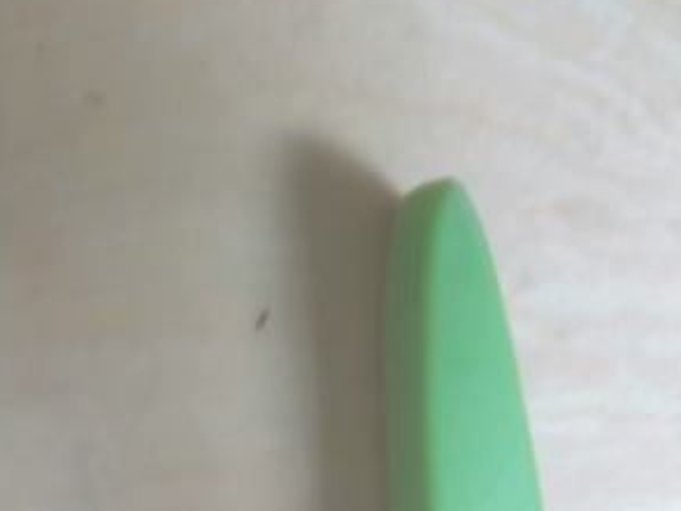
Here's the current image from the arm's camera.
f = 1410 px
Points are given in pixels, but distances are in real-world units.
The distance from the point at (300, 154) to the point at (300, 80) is one centimetre.
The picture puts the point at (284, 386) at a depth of twenty-one centimetres.
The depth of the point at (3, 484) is twenty centimetres.
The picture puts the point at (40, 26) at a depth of twenty centimetres.
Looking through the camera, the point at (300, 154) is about twenty-one centimetres away.
